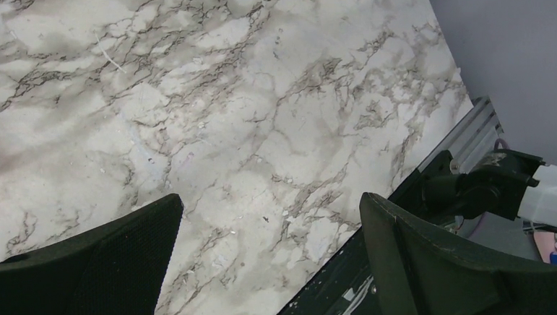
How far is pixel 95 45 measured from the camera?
0.28m

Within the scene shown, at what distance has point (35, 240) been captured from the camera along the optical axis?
0.789 ft

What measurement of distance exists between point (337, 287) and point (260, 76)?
0.894 ft

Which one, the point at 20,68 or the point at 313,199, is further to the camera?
the point at 313,199

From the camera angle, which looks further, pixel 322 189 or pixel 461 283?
pixel 322 189

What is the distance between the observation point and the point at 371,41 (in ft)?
1.58

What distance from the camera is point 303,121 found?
39.1 cm

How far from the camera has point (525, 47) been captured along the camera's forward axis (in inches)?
21.93

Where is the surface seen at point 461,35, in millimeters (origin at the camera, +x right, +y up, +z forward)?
(368, 246, 618)

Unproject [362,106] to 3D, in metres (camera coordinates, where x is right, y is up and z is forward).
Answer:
(0.121, 0.074, 0.452)

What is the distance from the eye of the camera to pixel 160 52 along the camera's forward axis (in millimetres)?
310

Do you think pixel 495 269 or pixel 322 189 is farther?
pixel 322 189

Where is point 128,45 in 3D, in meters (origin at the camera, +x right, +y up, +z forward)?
(-0.140, 0.104, 0.295)

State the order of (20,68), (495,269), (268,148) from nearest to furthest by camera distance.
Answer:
(495,269)
(20,68)
(268,148)

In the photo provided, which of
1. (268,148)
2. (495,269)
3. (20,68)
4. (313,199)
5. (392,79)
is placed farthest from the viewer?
(392,79)

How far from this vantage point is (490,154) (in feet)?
1.40

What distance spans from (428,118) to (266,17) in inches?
13.03

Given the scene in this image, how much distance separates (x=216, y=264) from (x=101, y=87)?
0.641 ft

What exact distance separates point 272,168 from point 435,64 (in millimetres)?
410

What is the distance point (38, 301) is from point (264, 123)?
0.31 meters

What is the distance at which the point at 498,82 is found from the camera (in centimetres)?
61.8

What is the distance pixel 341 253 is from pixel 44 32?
0.38 metres

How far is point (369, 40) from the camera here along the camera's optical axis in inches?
18.91
